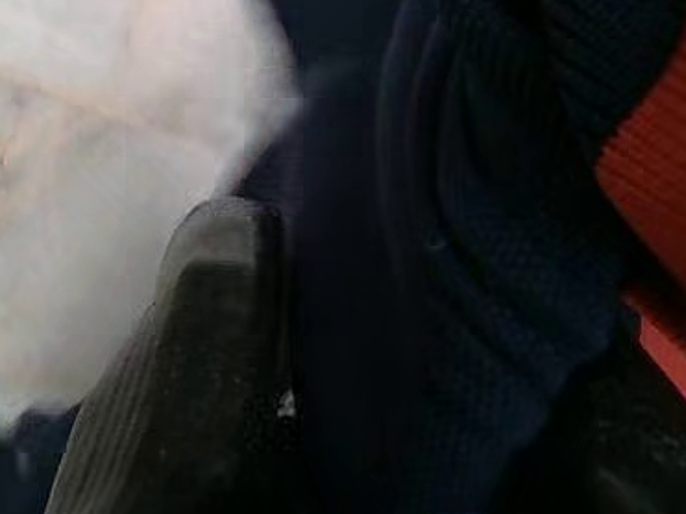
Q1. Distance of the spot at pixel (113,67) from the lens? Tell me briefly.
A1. In this image, the depth of the spot at pixel (113,67) is roughly 64.4 cm.

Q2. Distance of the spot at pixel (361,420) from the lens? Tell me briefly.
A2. In this image, the depth of the spot at pixel (361,420) is roughly 6.6 cm.

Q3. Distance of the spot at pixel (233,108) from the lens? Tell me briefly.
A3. In this image, the depth of the spot at pixel (233,108) is roughly 66.1 cm.

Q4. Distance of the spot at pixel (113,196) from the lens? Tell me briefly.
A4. In this image, the depth of the spot at pixel (113,196) is roughly 66.1 cm.

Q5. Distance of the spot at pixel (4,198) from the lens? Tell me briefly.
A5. In this image, the depth of the spot at pixel (4,198) is roughly 65.3 cm.

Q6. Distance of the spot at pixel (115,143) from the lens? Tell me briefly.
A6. In this image, the depth of the spot at pixel (115,143) is roughly 65.5 cm.

